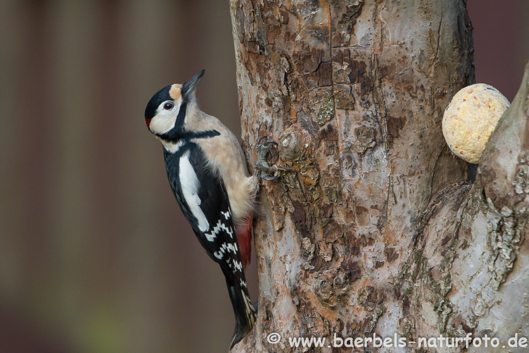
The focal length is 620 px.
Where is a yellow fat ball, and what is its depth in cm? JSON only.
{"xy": [472, 120], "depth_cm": 49.6}
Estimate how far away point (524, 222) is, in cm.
44.2
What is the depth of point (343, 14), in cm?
52.4
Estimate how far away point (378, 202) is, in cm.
53.5
